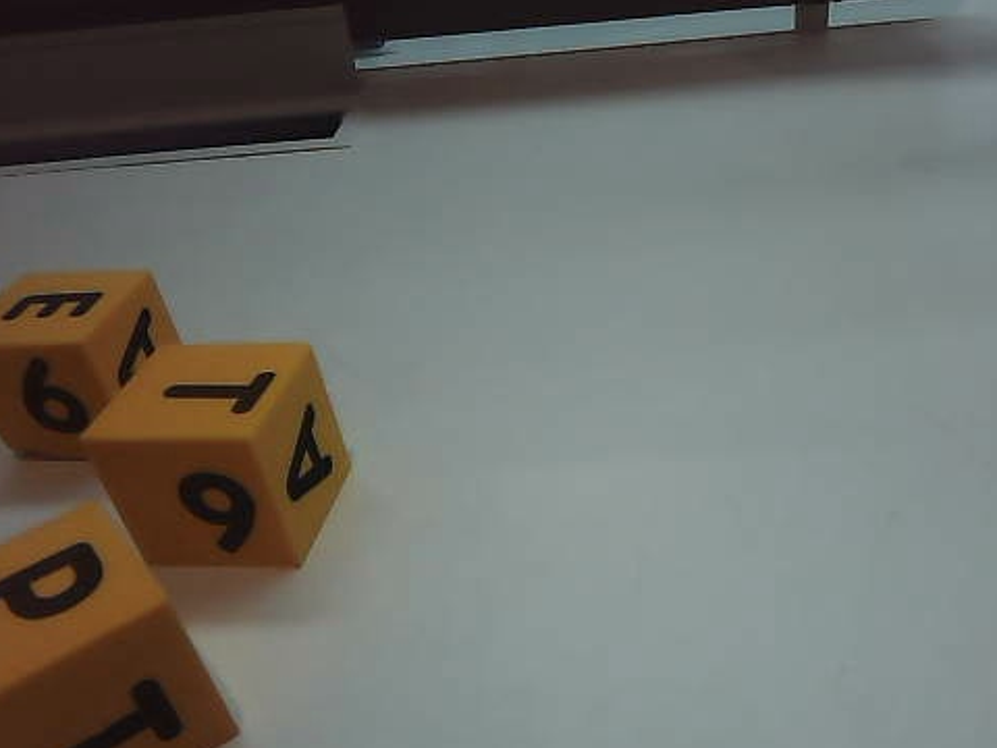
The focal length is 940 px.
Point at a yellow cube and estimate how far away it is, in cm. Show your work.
Position in the image: (219, 456)
Endpoints: (88, 455), (347, 455)
Apparent size = 347 - 88 = 259 px
Physical size ≈ 7.7 cm
Depth = focal length × physical size / apparent size = 940 × 7.7 / 259 = 27.9 cm
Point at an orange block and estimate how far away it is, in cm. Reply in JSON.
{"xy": [84, 697], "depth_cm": 21.0}
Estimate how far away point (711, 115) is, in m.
0.571
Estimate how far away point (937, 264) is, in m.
0.409
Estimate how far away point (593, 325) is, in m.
0.393
